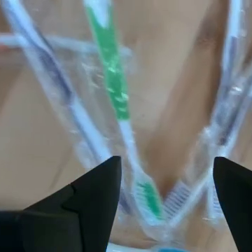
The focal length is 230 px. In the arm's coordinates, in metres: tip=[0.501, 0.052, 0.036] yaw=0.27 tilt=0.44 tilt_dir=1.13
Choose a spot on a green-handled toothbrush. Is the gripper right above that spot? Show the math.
Green-handled toothbrush: pixel (110, 78)
Going straight down, the gripper lands at: (143, 152)
Offset right in the picture ≈ -0.022 m
Offset up in the picture ≈ 0.047 m
Picture right, in the arm's axes = (cos(yaw), sin(yaw)) = (cos(0.27), sin(0.27)) = (0.964, 0.267)
Picture up, in the arm's axes = (-sin(yaw), cos(yaw)) = (-0.267, 0.964)
Move = offset right · picture right + offset up · picture up = -0.022 · (0.964, 0.267) + 0.047 · (-0.267, 0.964) = (-0.034, 0.039) m
New position = tip + move = (0.501, 0.052) + (-0.034, 0.039) = (0.467, 0.091) m
Distance to move = √((-0.034)² + 0.039²) = 0.052 m
Lined up (within 0.02 m)? 0.052 ≥ 0.02, so no
